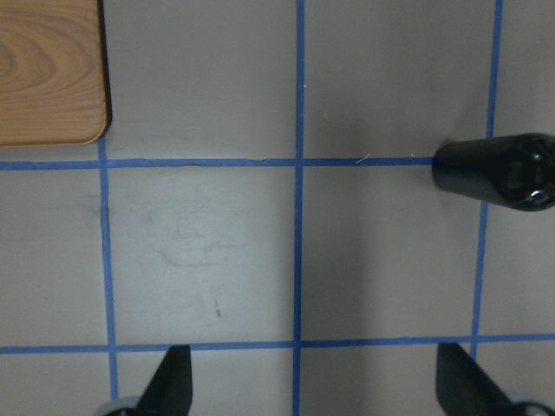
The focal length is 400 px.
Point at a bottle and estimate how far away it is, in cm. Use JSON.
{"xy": [507, 171], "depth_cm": 35.8}
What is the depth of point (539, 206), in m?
0.352
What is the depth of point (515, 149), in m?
0.358
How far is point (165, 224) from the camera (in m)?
0.506
